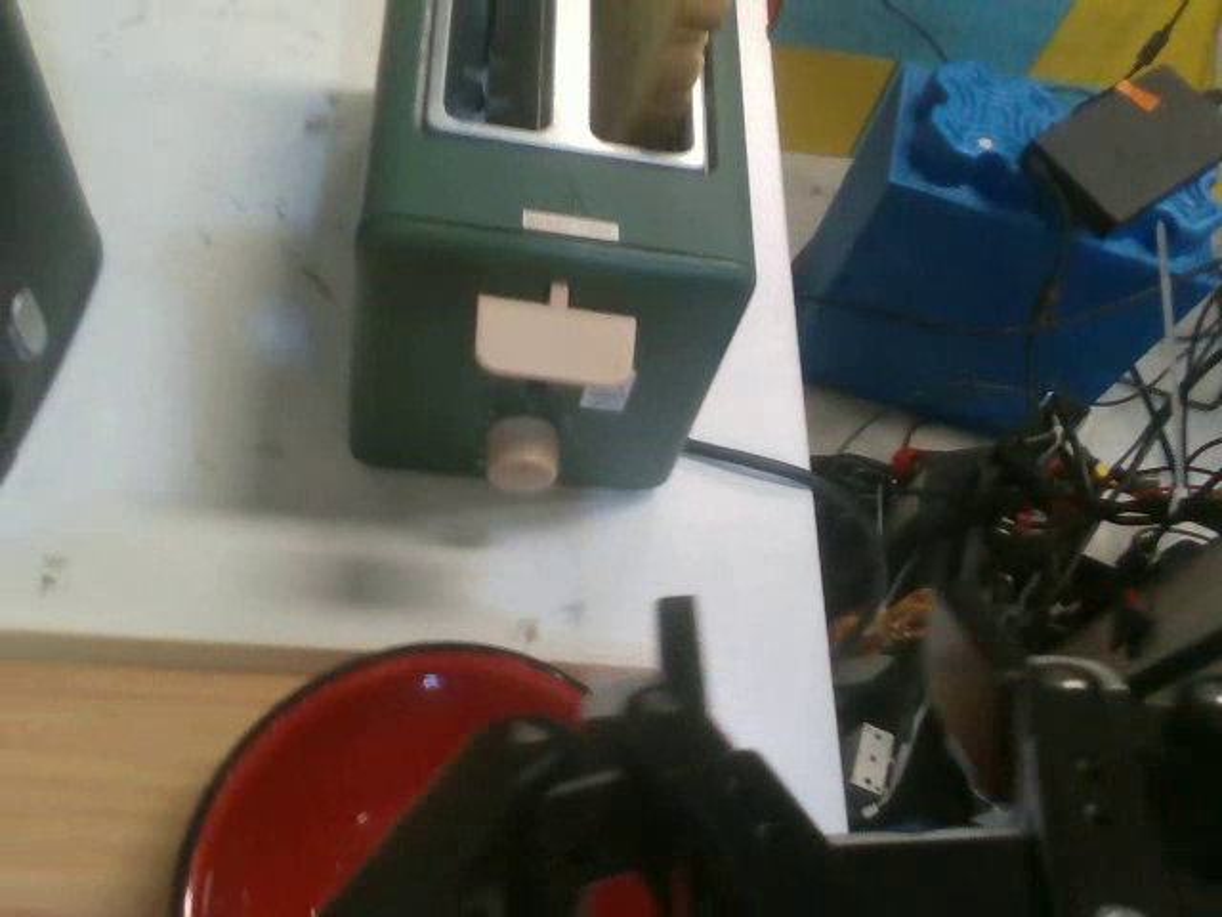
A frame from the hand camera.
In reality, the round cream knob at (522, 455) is 2.8 cm wide.
